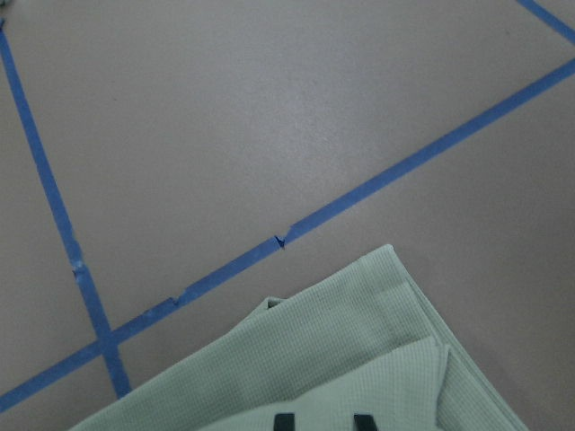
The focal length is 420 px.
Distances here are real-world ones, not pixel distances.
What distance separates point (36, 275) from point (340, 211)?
21.3 centimetres

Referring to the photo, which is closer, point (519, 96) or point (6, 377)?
point (6, 377)

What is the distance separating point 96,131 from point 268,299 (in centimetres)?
20.4

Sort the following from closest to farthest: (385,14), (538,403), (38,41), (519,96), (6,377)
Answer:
1. (538,403)
2. (6,377)
3. (519,96)
4. (385,14)
5. (38,41)

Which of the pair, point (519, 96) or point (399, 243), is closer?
point (399, 243)

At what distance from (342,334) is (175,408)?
104 mm

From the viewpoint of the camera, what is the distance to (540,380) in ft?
0.726

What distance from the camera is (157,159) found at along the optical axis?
1.035 ft

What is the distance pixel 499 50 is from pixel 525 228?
146 mm

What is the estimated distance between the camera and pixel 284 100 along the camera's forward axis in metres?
0.323

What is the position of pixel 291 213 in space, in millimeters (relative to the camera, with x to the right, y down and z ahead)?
(2, -1, 277)

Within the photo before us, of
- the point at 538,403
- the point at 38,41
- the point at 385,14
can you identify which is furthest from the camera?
the point at 38,41

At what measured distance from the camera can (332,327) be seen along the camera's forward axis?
0.793 ft

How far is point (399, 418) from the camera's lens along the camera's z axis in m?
0.210

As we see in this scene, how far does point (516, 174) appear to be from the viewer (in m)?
0.272

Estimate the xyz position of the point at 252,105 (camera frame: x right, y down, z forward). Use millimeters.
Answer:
(-29, -85, 325)

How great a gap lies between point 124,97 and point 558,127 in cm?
33.0

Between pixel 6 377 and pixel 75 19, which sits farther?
pixel 75 19

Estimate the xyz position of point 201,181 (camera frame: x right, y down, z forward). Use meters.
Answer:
(-0.063, -0.023, 0.301)

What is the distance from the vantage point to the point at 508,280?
0.245 meters

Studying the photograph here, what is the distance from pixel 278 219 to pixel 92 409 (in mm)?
158

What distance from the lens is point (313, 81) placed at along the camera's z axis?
0.327 meters

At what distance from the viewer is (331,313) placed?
0.245 metres
